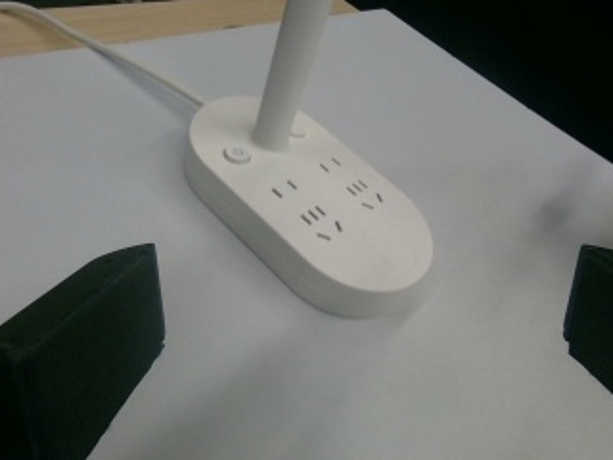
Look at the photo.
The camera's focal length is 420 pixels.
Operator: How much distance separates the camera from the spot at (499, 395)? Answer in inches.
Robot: 9.2 inches
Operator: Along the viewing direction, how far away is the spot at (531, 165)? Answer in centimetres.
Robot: 42.2 centimetres
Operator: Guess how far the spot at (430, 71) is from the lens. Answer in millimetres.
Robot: 496 millimetres
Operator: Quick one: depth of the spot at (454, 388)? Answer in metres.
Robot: 0.230 metres
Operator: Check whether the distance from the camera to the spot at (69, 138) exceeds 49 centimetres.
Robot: No
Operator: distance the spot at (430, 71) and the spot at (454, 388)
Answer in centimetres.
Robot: 39.3 centimetres
